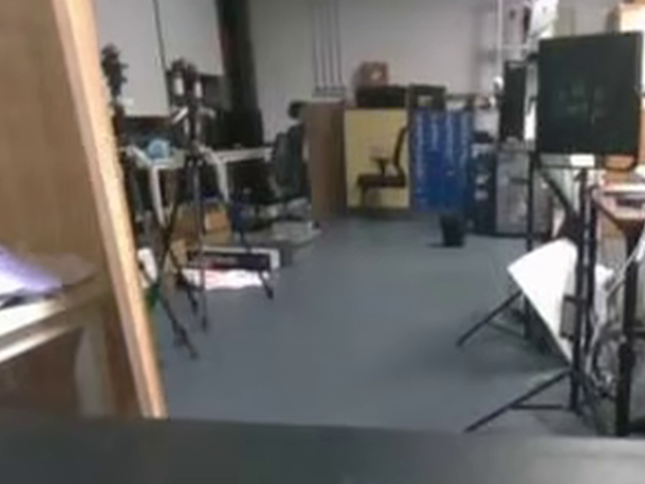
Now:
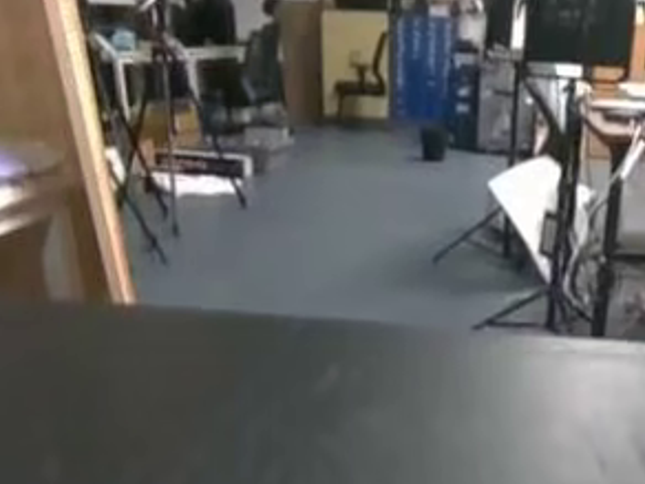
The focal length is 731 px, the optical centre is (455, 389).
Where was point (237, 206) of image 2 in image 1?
[264, 298]
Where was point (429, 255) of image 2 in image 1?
[452, 339]
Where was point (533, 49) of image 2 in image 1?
[544, 142]
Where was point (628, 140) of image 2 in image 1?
[641, 223]
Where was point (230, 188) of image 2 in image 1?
[258, 282]
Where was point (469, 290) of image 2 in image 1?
[493, 373]
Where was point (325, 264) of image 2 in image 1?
[351, 352]
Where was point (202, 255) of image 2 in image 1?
[231, 347]
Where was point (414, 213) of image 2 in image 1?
[436, 298]
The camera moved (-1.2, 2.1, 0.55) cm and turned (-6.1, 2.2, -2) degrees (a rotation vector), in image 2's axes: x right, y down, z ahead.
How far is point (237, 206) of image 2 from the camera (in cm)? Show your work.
Match in image 1: (264, 298)
Lens distortion: small
Without the rotation = (264, 298) rotated by (6.1, -2.2, 2) degrees = (234, 209)
Parallax in x = 234 - 237 = -3 px, too small to triangulate
Estimated depth ≈ 427.9 cm
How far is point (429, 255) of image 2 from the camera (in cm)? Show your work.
Match in image 1: (452, 339)
Lens distortion: small
Without the rotation = (452, 339) rotated by (6.1, -2.2, 2) degrees = (427, 259)
Parallax in y = 259 - 255 = 4 px, too small to triangulate
Estimated depth ≈ 353.3 cm
